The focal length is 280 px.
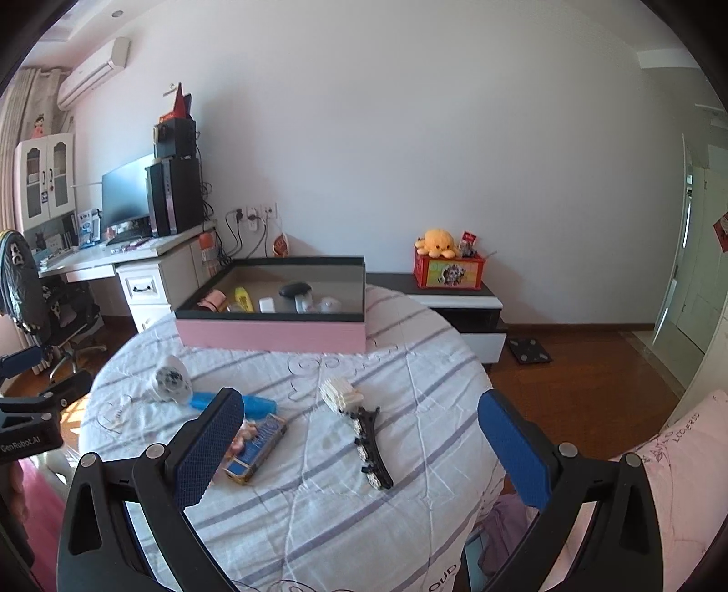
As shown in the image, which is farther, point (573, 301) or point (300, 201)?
point (573, 301)

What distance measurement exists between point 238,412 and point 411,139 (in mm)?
1448

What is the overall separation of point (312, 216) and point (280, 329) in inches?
45.71

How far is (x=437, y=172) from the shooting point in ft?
4.154

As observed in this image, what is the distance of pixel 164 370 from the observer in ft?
0.825

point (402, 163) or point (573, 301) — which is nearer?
point (402, 163)

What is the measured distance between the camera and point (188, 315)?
35.1 centimetres

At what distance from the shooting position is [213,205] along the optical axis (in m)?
1.341

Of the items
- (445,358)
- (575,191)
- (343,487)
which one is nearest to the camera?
(343,487)

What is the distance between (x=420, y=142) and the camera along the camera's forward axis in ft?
3.931

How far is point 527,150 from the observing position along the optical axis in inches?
45.71

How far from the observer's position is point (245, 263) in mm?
553

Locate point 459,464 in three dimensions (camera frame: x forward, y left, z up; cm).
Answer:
(21.2, -9.0, -13.6)

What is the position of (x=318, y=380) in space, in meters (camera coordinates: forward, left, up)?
(0.322, 0.047, -0.080)

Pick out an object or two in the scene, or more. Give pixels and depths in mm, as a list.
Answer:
- round table (364, 511): 177 mm
- pink box (273, 335): 359 mm
- white brick block (341, 393): 267 mm
- blue-and-gold tin (256, 449): 217 mm
- white plug adapter (173, 385): 263 mm
- black hair clip (370, 449): 223 mm

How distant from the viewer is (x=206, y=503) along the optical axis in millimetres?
168

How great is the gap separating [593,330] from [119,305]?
151.33 inches

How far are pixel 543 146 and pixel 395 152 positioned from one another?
2.929 ft
